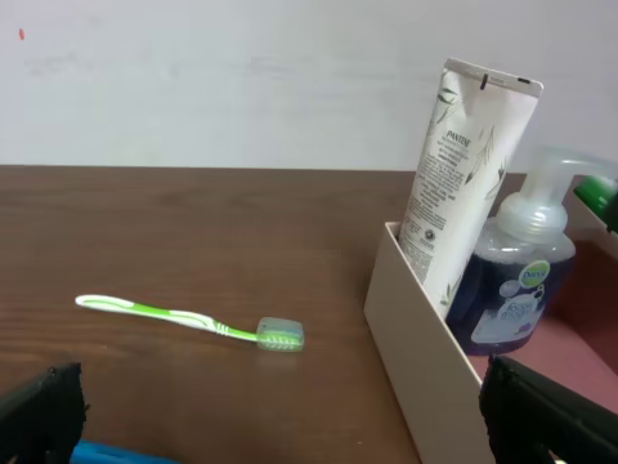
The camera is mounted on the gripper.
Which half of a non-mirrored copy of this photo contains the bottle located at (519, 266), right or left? Right
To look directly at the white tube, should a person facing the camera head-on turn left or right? Left
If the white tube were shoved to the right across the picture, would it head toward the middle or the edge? The edge
